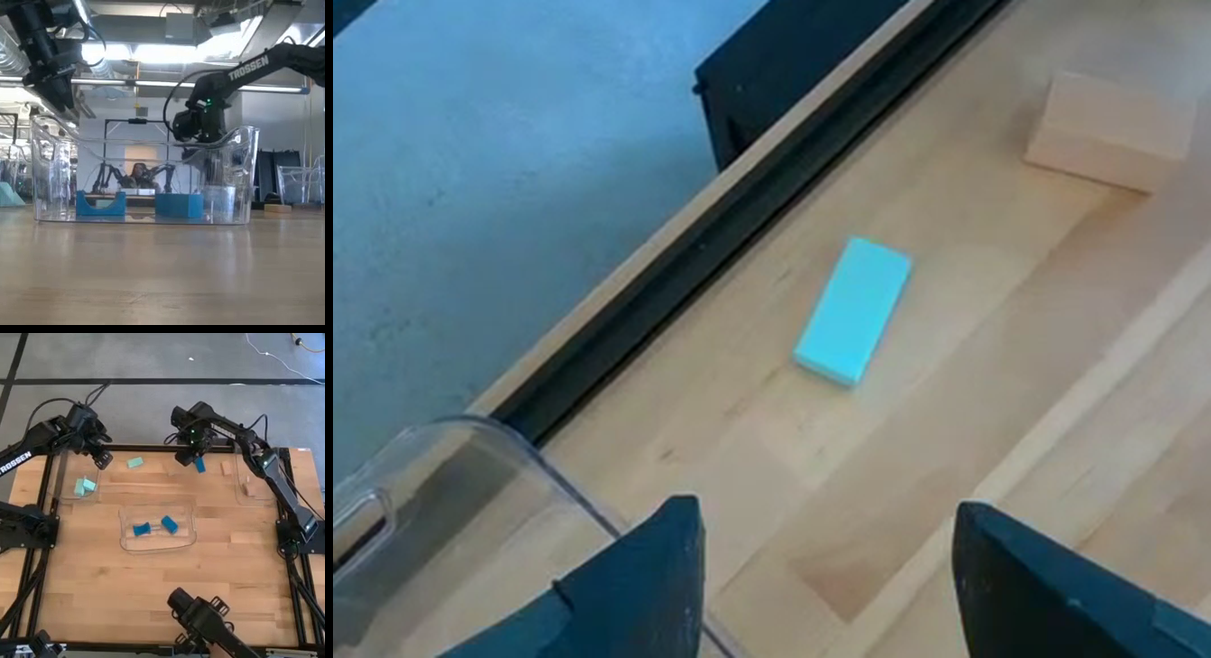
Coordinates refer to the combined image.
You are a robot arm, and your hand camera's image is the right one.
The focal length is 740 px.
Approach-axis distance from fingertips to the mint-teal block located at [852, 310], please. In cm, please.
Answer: 22.0 cm
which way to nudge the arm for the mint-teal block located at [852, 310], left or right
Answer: Right
